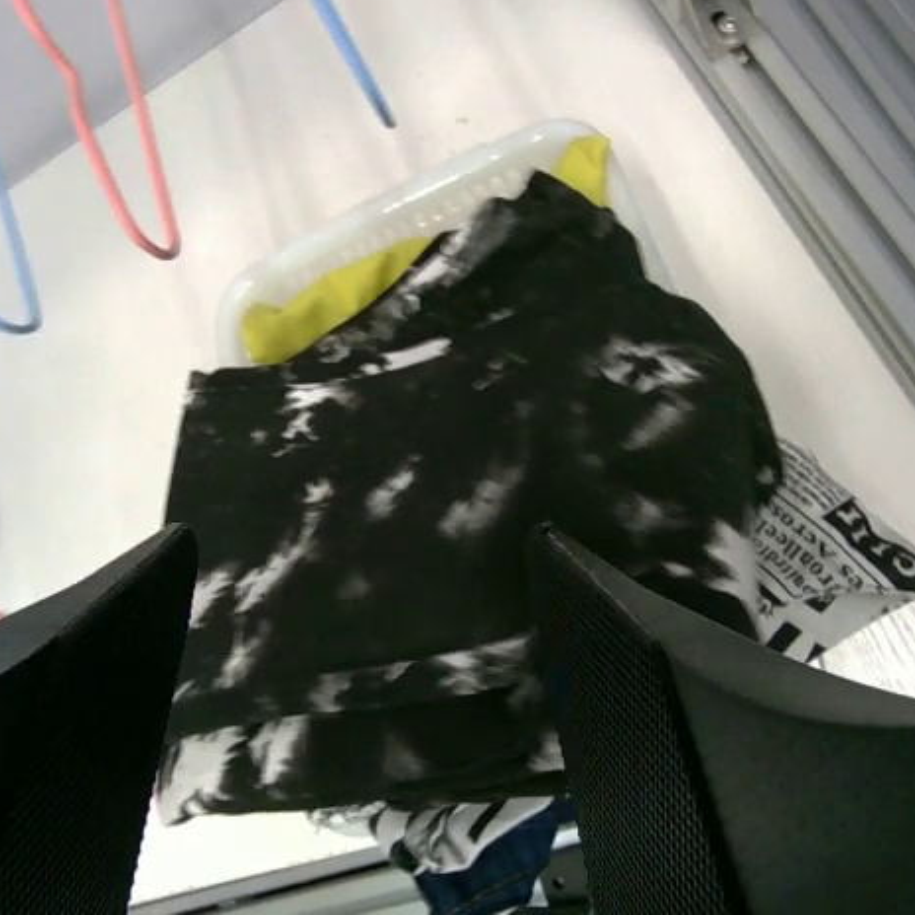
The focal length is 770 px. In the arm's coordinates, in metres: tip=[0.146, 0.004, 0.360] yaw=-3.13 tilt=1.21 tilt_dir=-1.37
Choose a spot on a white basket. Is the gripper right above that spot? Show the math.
White basket: at (432, 204)
Where the gripper would land: (640, 620)
Offset right in the image: about -0.083 m
Offset up in the image: about 0.244 m
Image right, in the arm's axes = (cos(yaw), sin(yaw)) = (cos(-3.13), sin(-3.13)) = (-1.000, -0.012)
Image up, in the arm's axes = (-sin(yaw), cos(yaw)) = (0.012, -1.000)
Move = offset right * image right + offset up * image up = -0.083 * (-1.000, -0.012) + 0.244 * (0.012, -1.000) = (0.086, -0.243) m
Target = tip + move = (0.146, 0.004) + (0.086, -0.243) = (0.232, -0.239) m
Distance to move = sqrt(0.086^2 + (-0.243)^2) = 0.258 m
Lined up (within 0.02 m)? 0.258 >= 0.02, so no
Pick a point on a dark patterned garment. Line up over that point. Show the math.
Dark patterned garment: at (363, 486)
Where the gripper would land: (640, 620)
Offset right in the image: about -0.079 m
Offset up in the image: about 0.049 m
Image right, in the arm's axes = (cos(yaw), sin(yaw)) = (cos(-3.13), sin(-3.13)) = (-1.000, -0.012)
Image up, in the arm's axes = (-sin(yaw), cos(yaw)) = (0.012, -1.000)
Move = offset right * image right + offset up * image up = -0.079 * (-1.000, -0.012) + 0.049 * (0.012, -1.000) = (0.080, -0.048) m
Target = tip + move = (0.146, 0.004) + (0.080, -0.048) = (0.226, -0.044) m
Distance to move = sqrt(0.080^2 + (-0.048)^2) = 0.093 m
Lined up before moving (within 0.02 m)? 0.093 >= 0.02, so no
